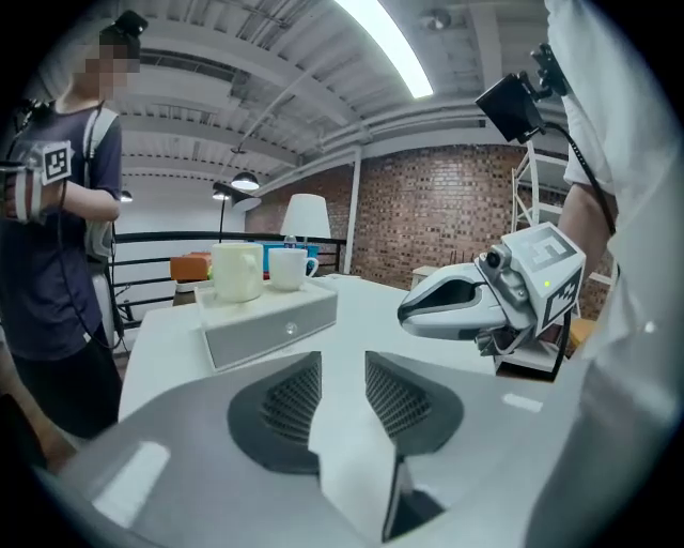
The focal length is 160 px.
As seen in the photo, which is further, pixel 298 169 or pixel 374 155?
pixel 298 169

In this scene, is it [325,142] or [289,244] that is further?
[325,142]

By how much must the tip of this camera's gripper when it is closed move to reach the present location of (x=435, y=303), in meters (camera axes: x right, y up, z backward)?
(0.106, 0.016, -0.068)

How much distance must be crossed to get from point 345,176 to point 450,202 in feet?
5.883

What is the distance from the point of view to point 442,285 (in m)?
0.170

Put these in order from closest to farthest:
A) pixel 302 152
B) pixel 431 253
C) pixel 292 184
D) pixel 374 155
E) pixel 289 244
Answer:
pixel 289 244
pixel 431 253
pixel 374 155
pixel 302 152
pixel 292 184

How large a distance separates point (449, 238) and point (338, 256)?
1678mm

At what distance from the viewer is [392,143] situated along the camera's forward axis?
1982mm

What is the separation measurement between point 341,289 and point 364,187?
2337 millimetres

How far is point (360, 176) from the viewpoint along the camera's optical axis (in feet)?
7.963

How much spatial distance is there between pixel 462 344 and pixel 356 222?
8.187 ft

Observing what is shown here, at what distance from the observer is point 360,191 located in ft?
8.075

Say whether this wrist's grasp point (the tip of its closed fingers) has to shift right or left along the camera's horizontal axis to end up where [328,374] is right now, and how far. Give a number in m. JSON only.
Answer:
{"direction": "left", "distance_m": 0.026}

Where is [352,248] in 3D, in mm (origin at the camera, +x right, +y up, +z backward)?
(172, 393, -2601)

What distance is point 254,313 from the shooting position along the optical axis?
208mm

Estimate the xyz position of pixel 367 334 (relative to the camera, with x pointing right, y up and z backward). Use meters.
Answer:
(0.051, -0.124, -0.311)

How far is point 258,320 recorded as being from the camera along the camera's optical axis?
0.205 m

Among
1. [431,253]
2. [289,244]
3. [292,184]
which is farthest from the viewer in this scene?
[292,184]

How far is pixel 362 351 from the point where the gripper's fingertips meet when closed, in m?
0.169

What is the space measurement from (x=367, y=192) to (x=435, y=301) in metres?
2.595

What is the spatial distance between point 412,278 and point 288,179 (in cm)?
368.4

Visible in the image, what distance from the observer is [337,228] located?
2.828 meters

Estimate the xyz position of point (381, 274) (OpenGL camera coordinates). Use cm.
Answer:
(59.3, -2.4, -238.3)

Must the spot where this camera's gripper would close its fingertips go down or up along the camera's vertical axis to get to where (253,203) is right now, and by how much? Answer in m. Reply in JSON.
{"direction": "up", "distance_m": 0.413}

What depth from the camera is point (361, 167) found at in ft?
7.870

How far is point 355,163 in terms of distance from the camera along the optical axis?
7.575 feet

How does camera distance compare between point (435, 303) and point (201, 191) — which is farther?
point (201, 191)
